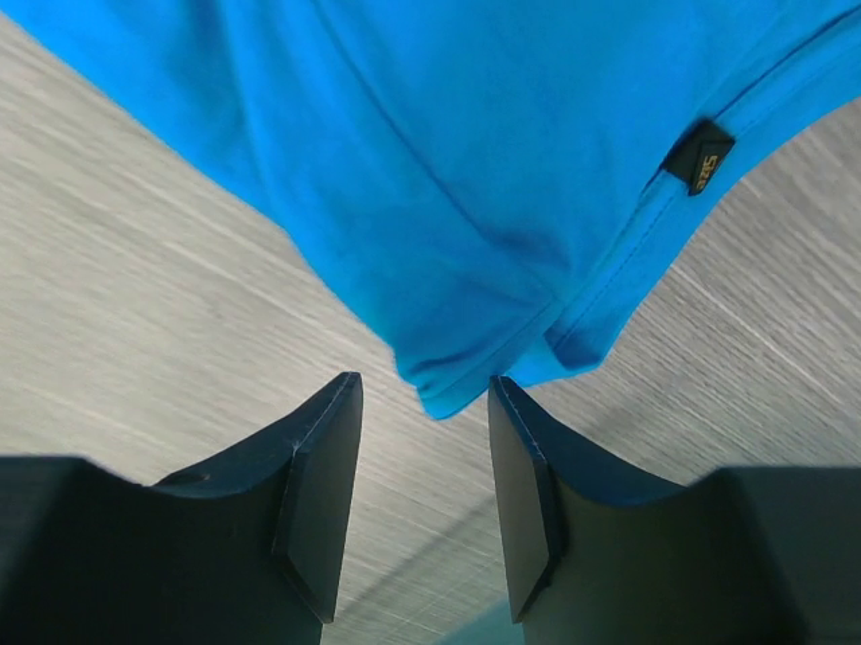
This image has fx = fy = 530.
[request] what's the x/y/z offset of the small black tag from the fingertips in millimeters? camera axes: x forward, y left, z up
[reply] (-9, -74, 63)
